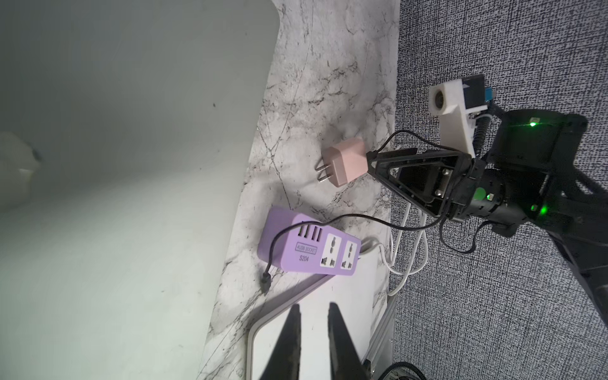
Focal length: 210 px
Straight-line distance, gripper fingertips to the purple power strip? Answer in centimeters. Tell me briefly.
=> From the end effector fingertips to the purple power strip it is 11.0 cm.
